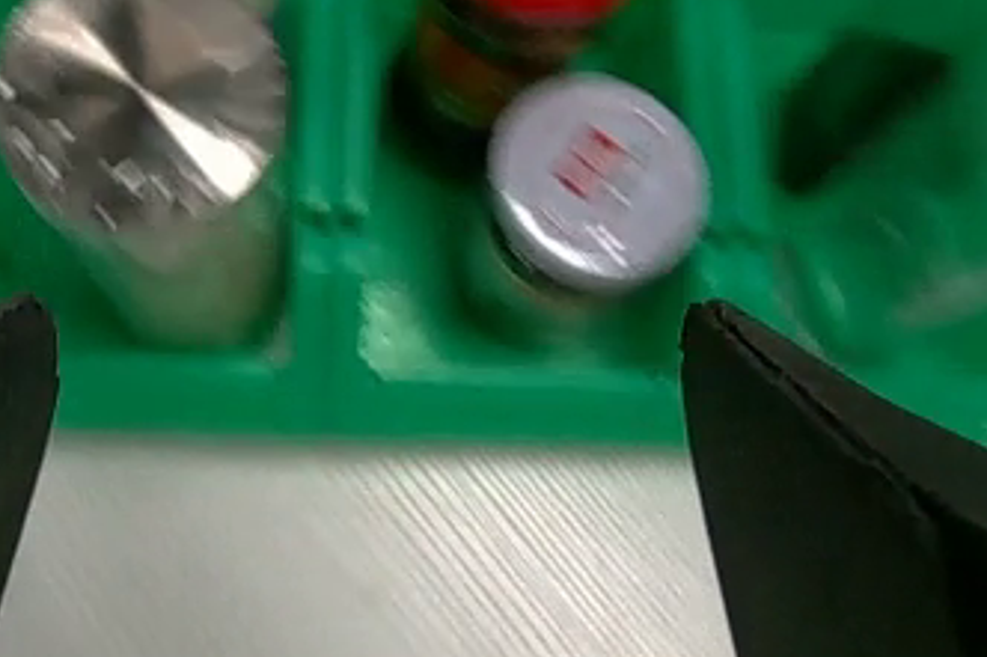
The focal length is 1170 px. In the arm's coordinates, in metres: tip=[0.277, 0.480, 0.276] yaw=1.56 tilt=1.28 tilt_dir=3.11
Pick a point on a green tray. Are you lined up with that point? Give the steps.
Green tray: at (447, 402)
Spot straight below the gripper: (328, 541)
Error right in the image ≈ 0.035 m
Error up in the image ≈ 0.038 m
Image right, in the arm's axes = (cos(yaw), sin(yaw)) = (cos(1.56), sin(1.56)) = (0.011, 1.000)
Image up, in the arm's axes = (-sin(yaw), cos(yaw)) = (-1.000, 0.011)
Move = error right · image right + error up · image up = 0.035 · (0.011, 1.000) + 0.038 · (-1.000, 0.011) = (-0.038, 0.035) m
Goal = tip + move = (0.277, 0.480) + (-0.038, 0.035) = (0.239, 0.515) m
Length of the move = √((-0.038)² + 0.035²) = 0.052 m
Lined up (within 0.02 m)? 0.052 ≥ 0.02, so no
